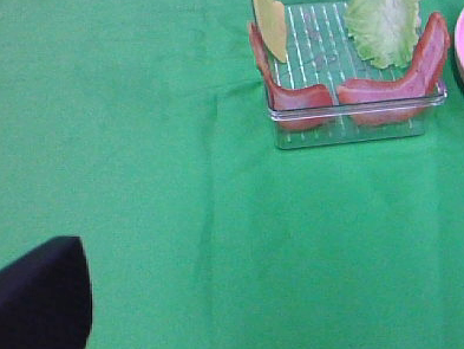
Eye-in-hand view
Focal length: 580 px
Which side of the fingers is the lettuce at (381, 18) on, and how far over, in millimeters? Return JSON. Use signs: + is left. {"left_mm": -60}
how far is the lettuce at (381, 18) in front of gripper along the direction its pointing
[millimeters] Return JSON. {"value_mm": 392}
